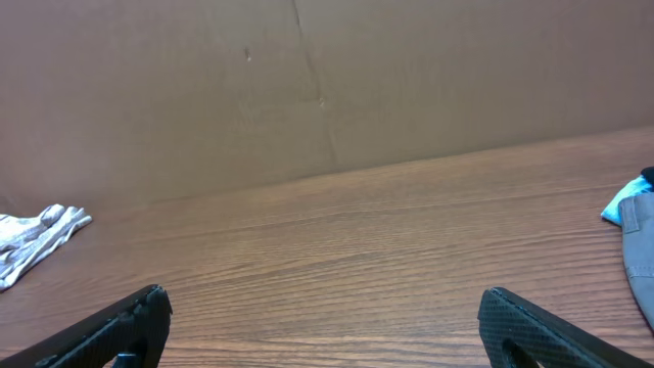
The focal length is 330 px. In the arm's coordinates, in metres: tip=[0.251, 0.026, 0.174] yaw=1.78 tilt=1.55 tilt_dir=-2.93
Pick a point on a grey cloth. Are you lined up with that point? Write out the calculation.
Grey cloth: at (637, 205)
Spot straight below the gripper: below the picture
Gap right in the picture ≈ 0.283 m
Gap up in the picture ≈ 0.218 m
Picture right, in the arm's axes = (cos(yaw), sin(yaw)) = (cos(1.78), sin(1.78)) = (-0.208, 0.978)
Picture up, in the arm's axes = (-sin(yaw), cos(yaw)) = (-0.978, -0.208)
Move = gap right × picture right + gap up × picture up = 0.283 × (-0.208, 0.978) + 0.218 × (-0.978, -0.208) = (-0.272, 0.231) m
Goal = tip + move = (0.251, 0.026) + (-0.272, 0.231) = (-0.021, 0.257) m
Distance to move = √((-0.272)² + 0.231²) = 0.357 m
Lined up (within 0.02 m)? 0.357 ≥ 0.02, so no
